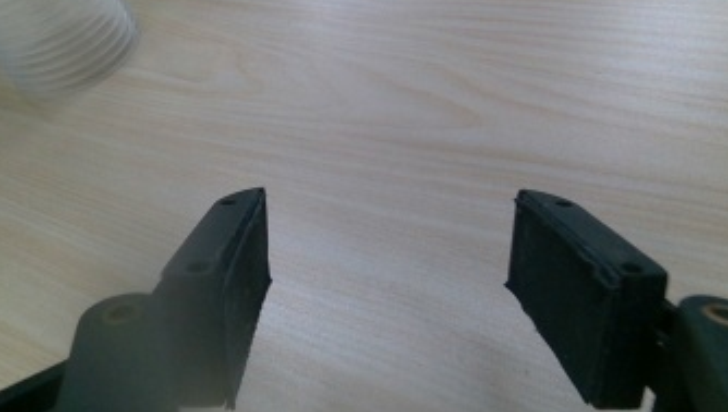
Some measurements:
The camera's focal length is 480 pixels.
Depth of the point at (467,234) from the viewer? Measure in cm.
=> 15.7 cm
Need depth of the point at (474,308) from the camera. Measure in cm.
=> 14.3 cm
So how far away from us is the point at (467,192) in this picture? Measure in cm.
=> 16.5 cm
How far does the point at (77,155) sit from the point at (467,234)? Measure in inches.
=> 6.5 in
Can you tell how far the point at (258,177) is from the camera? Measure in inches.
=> 7.1 in
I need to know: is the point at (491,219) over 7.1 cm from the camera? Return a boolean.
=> true
